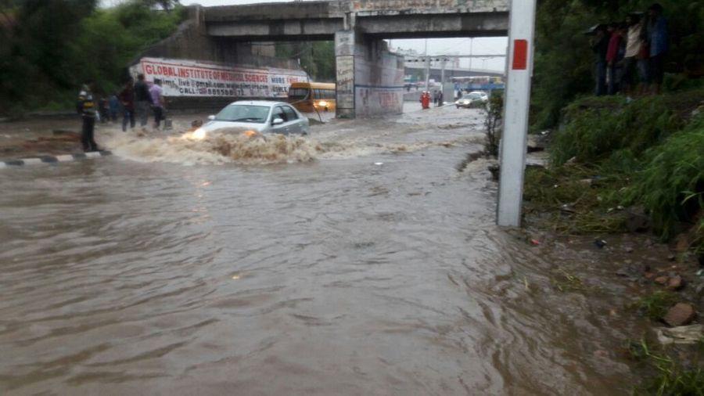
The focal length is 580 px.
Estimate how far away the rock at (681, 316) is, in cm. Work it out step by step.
Edge pixels: (663, 316), (695, 316)
True size ≈ 22.2 cm
Size in the image = 695 - 663 = 32 px
Distance from the camera = focal length × true size / size in the image = 580 × 22.2 / 32 = 402.4 cm
